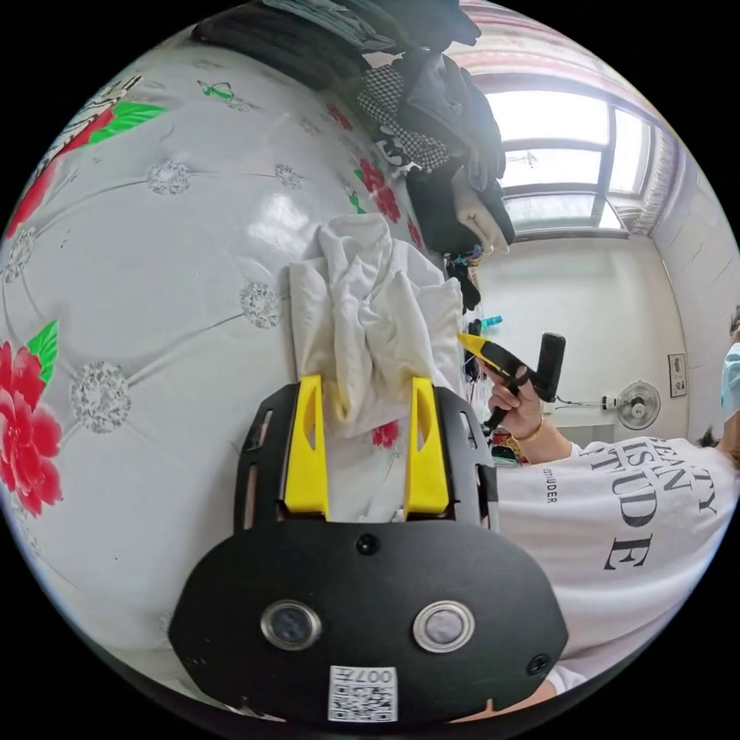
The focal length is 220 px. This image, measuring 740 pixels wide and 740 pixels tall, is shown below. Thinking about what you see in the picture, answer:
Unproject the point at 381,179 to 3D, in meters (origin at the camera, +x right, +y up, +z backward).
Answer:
(0.017, 0.377, -0.317)

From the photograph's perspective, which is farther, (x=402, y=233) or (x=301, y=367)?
(x=402, y=233)

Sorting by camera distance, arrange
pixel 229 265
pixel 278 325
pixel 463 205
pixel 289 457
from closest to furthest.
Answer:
pixel 289 457 < pixel 229 265 < pixel 278 325 < pixel 463 205

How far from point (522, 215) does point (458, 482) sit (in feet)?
8.693

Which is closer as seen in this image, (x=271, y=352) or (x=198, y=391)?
(x=198, y=391)

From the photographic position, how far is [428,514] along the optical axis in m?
0.061

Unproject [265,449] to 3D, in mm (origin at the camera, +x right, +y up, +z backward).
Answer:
(-41, -28, -75)

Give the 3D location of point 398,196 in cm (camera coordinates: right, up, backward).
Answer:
(5.8, 39.8, -38.5)

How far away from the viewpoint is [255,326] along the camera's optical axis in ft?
0.411

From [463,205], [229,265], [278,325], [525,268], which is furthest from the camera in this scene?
[525,268]

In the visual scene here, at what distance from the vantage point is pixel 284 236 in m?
0.143

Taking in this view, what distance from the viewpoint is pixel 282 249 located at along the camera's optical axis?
0.143 meters

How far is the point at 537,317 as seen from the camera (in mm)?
1595

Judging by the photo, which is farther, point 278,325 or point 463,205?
point 463,205

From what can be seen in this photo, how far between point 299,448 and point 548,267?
2432mm

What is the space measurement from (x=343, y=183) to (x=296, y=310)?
0.712ft

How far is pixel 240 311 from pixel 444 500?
0.467ft

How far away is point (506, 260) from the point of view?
174.0 cm

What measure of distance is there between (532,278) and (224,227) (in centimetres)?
234.7

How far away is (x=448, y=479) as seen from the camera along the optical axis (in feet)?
0.226

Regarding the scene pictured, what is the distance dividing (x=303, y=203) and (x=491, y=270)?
7.518 feet

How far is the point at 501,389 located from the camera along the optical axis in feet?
1.011

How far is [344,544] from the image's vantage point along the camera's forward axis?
0.046m
